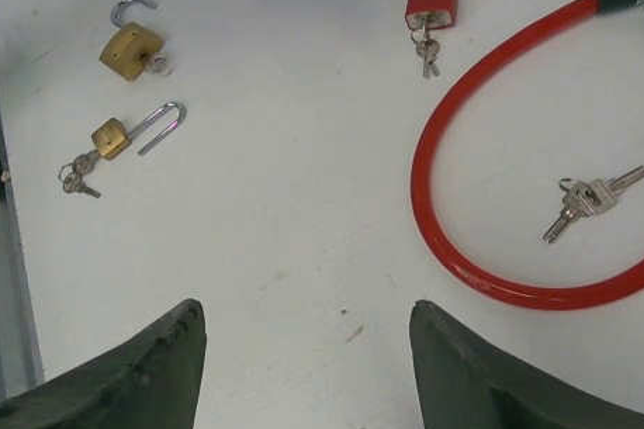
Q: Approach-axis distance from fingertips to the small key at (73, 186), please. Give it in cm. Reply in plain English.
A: Counting only the direction the gripper points, the small key at (73, 186) is ahead of the jaw tips by 26 cm.
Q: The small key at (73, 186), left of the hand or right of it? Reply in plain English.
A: In the photo, the small key at (73, 186) is found to the left of the gripper.
